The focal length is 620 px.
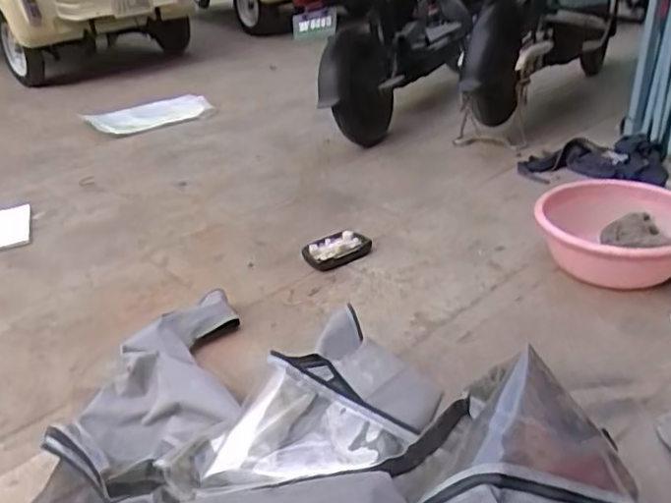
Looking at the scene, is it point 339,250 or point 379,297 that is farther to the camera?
point 339,250

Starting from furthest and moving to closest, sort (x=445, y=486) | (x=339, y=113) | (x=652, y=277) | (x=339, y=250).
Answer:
(x=339, y=113) → (x=339, y=250) → (x=652, y=277) → (x=445, y=486)

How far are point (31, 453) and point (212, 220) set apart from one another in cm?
80.6

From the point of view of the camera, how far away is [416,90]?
2775 mm

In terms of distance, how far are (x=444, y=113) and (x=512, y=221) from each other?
0.976 meters

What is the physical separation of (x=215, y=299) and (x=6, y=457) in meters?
0.459

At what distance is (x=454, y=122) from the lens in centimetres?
238.8

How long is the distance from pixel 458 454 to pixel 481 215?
1.088 m

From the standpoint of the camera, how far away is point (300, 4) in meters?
2.251

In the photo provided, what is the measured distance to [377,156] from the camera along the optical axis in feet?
7.381

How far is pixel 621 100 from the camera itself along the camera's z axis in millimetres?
2453

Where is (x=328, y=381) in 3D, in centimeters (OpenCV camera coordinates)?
(-1.0, 17.9, 85.6)

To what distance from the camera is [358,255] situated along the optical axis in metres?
1.559

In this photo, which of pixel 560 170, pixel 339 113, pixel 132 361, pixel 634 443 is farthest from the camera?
pixel 339 113

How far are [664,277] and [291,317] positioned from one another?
2.627 feet

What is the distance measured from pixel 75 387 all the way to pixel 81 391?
26 millimetres

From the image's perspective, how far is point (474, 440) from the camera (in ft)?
2.473

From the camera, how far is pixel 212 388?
0.999m

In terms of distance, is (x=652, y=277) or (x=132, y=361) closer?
(x=132, y=361)

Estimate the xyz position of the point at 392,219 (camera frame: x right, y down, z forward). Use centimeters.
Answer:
(15.8, -8.9, 173.5)

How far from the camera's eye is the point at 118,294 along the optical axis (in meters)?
1.413

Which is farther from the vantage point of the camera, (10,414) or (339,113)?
(339,113)

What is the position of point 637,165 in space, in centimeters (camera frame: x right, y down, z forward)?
(94.7, -27.0, 195.7)
